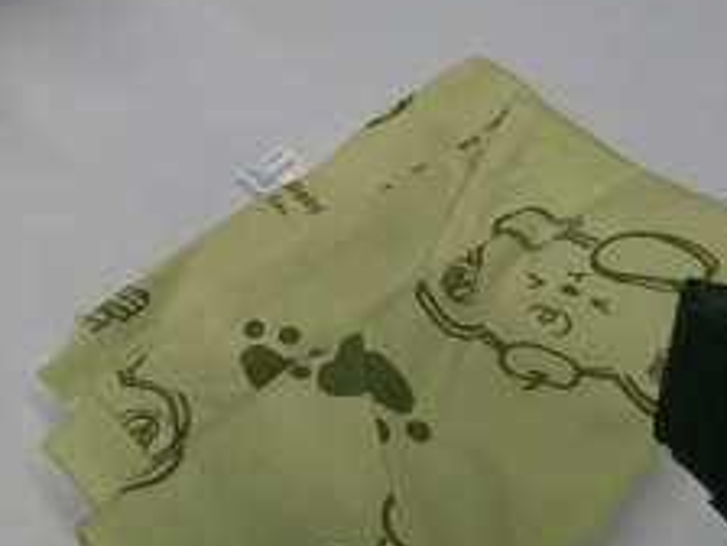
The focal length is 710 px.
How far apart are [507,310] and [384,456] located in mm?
71

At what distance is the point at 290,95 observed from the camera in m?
0.310

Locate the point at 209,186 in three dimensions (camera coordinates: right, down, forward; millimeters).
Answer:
(-62, -35, 278)

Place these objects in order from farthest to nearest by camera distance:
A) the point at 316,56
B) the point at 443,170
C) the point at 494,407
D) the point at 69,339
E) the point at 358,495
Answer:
1. the point at 316,56
2. the point at 443,170
3. the point at 69,339
4. the point at 494,407
5. the point at 358,495

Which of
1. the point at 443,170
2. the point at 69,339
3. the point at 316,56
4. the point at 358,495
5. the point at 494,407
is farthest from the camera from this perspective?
the point at 316,56

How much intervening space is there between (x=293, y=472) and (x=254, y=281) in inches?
3.01

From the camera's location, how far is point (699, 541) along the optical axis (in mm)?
226

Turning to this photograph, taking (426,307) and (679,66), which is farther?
(679,66)

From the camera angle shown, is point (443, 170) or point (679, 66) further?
point (679, 66)

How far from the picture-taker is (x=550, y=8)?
357 millimetres

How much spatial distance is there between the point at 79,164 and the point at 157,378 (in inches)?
4.66

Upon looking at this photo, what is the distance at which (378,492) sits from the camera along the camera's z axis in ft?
0.603

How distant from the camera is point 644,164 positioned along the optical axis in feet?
0.999

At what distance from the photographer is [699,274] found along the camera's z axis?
0.244 meters

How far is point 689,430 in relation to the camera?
0.293 ft

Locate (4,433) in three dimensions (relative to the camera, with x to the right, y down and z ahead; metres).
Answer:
(-0.117, 0.053, 0.216)

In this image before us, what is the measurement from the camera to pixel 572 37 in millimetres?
345

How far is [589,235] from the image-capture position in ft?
0.843

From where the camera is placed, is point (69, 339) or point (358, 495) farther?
point (69, 339)

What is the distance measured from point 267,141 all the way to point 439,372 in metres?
0.130

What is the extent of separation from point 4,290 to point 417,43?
8.43 inches

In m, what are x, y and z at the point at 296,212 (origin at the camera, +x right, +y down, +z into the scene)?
(-0.025, -0.022, 0.261)

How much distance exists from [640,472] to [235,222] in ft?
0.491
